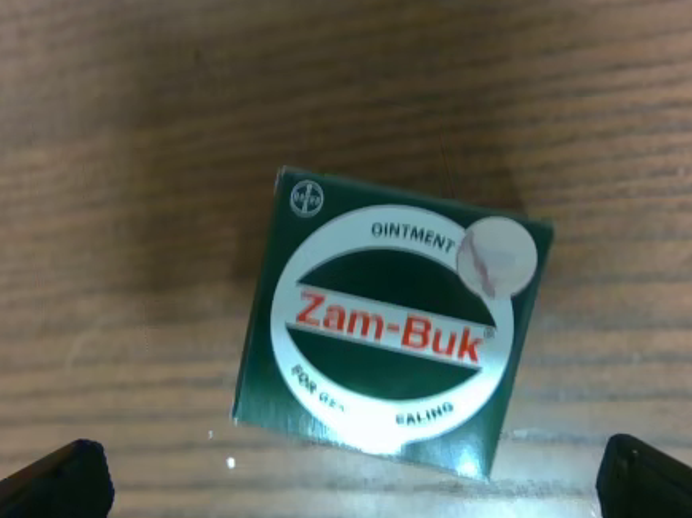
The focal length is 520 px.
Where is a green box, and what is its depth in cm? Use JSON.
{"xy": [398, 286], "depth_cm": 11.8}
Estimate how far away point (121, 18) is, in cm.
14.4
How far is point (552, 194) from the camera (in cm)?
13.7
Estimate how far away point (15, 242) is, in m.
0.155
